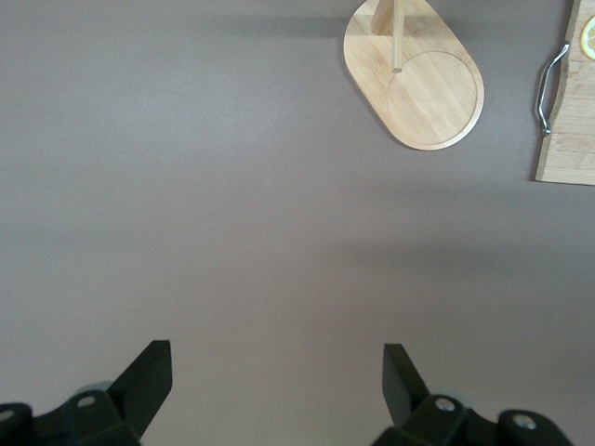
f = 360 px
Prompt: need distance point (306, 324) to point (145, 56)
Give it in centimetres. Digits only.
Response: 46.0

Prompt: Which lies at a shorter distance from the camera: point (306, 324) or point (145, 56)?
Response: point (145, 56)

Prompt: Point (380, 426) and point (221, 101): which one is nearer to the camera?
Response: point (221, 101)

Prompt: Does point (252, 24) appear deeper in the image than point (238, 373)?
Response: No.

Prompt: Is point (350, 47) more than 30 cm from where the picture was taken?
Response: Yes.

